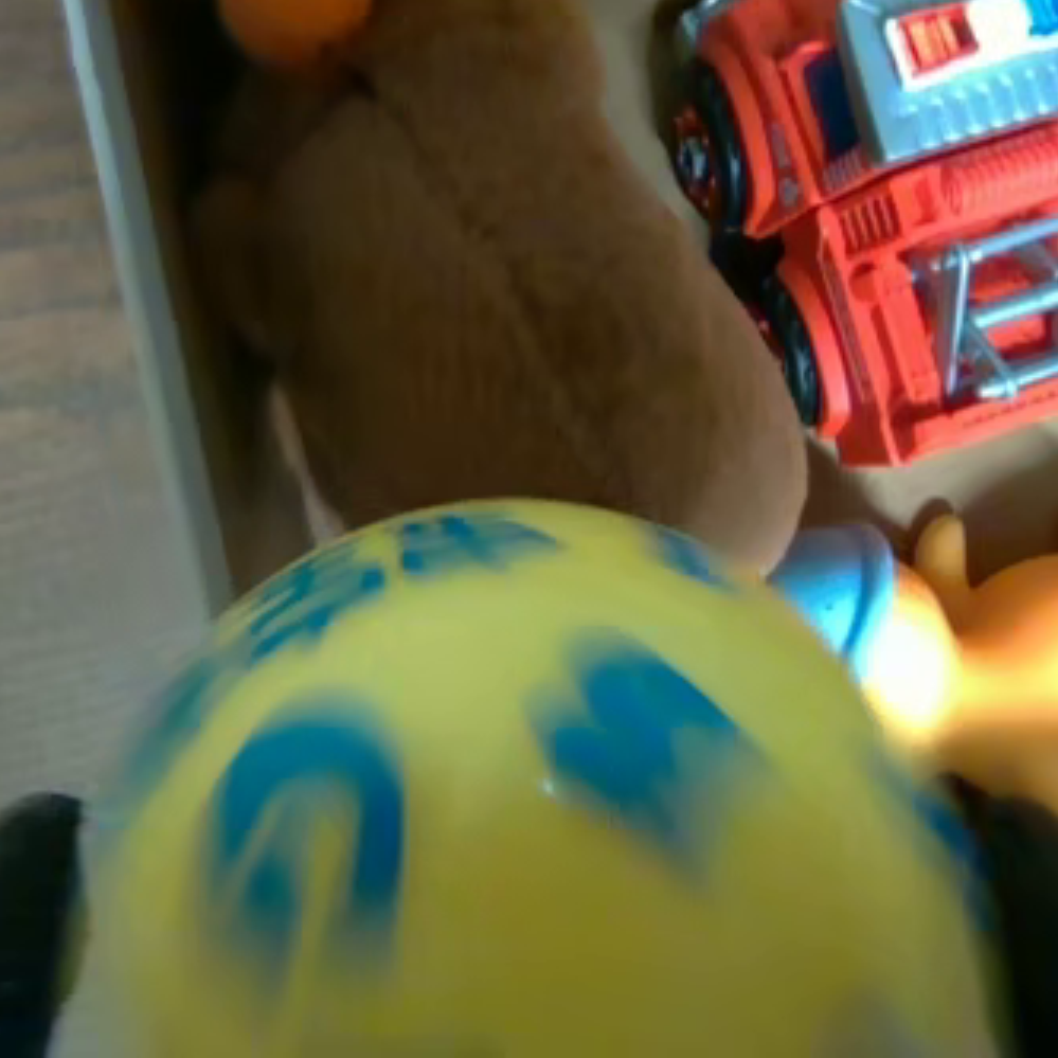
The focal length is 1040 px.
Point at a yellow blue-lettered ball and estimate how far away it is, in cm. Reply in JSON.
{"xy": [522, 818], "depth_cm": 7.1}
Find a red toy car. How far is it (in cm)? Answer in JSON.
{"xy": [897, 68], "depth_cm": 15.9}
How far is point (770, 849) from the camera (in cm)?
7.2
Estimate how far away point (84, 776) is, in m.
0.220
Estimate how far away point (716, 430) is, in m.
0.141
